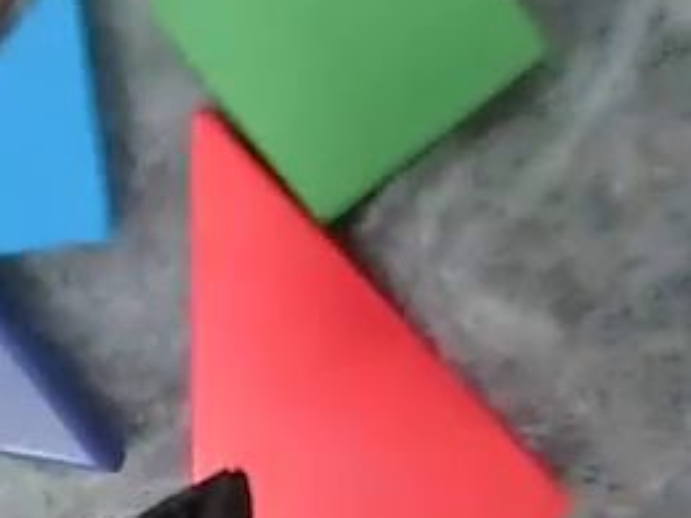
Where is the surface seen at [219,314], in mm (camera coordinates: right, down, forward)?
(-16, 7, 152)

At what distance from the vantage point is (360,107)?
14.6 centimetres

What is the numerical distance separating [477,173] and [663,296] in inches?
1.13

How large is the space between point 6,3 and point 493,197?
0.216 ft

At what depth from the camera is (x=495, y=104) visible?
0.151 meters

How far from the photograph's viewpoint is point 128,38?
0.154m

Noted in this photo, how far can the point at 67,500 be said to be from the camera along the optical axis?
0.163 metres

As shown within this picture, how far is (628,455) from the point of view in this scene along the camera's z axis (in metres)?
0.157

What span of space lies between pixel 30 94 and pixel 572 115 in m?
0.067

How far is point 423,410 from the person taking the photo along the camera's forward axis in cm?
15.3

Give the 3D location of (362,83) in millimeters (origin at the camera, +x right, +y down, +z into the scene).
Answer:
(2, -21, 145)

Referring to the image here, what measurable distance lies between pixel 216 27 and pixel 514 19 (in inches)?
1.40

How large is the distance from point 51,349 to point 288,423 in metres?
0.034

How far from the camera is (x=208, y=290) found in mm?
152

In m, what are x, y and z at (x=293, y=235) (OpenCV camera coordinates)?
(-0.006, -0.003, 0.150)

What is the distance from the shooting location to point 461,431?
15.3 centimetres

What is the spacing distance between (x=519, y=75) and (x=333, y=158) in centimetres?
2.5

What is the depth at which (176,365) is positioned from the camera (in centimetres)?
15.9
